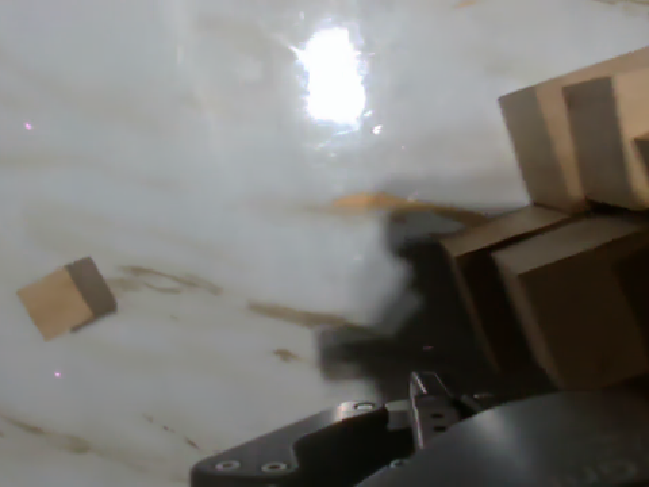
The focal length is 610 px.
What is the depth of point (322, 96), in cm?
32.0
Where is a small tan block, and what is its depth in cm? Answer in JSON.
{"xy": [66, 299], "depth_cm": 31.2}
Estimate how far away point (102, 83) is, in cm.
32.4
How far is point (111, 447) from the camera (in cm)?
35.4
